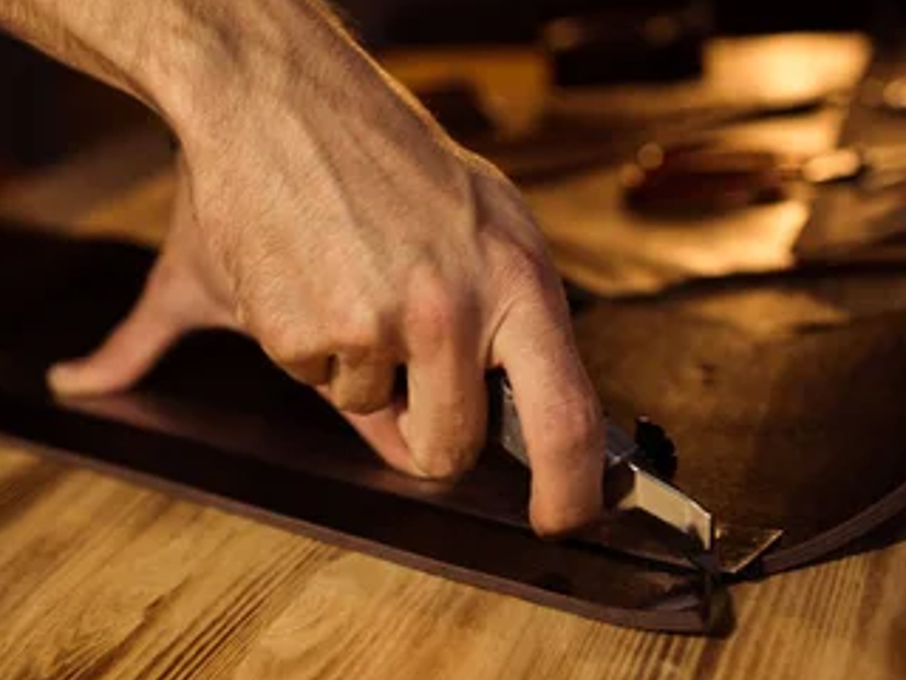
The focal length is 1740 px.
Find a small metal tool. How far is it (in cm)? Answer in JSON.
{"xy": [624, 474], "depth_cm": 51.1}
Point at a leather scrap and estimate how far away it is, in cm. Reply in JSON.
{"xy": [304, 466], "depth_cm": 57.0}
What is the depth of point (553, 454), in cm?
49.8
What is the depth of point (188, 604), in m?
0.513
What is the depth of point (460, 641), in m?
0.487
